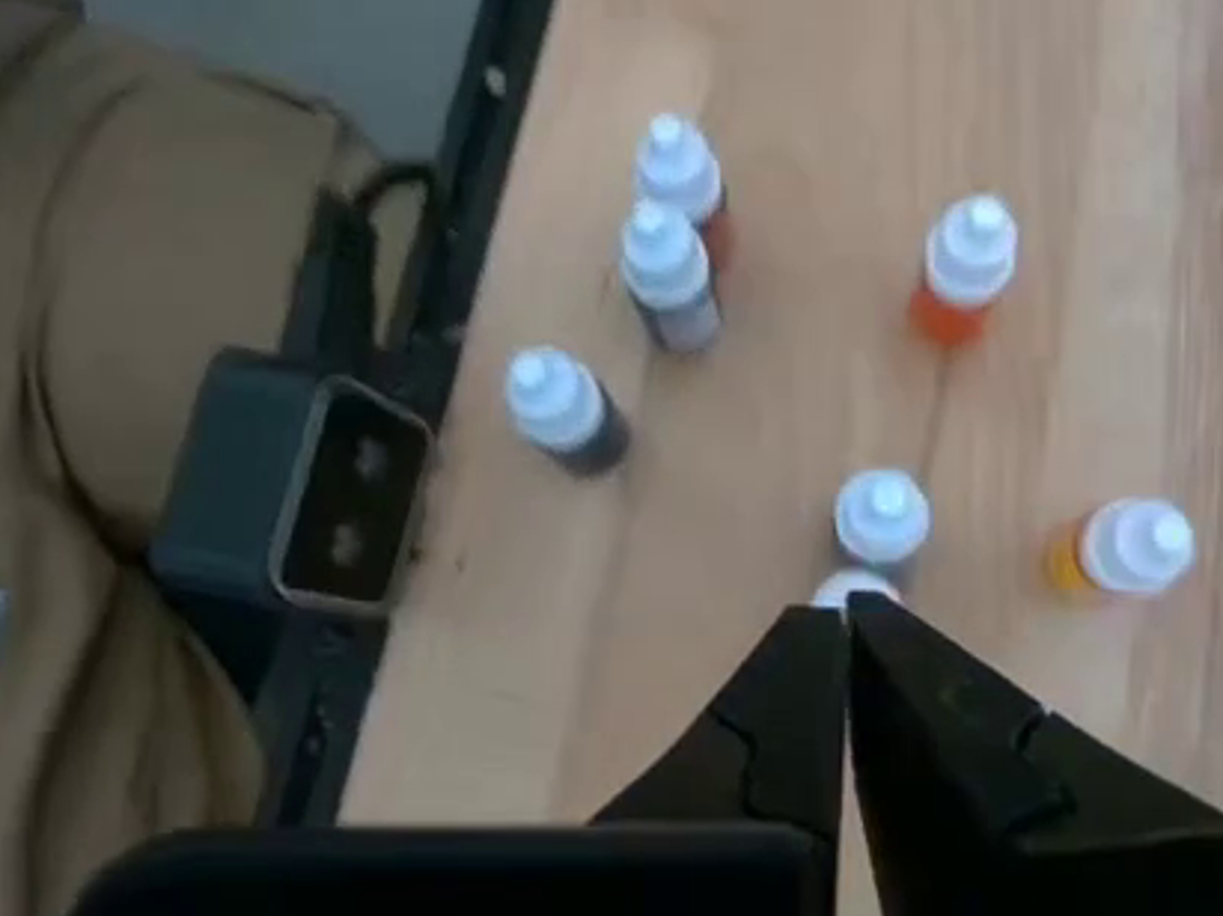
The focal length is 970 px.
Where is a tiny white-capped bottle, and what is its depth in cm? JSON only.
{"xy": [569, 417], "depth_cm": 18.6}
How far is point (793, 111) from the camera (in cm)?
23.7
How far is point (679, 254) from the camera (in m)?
0.19
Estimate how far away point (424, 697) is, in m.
0.21
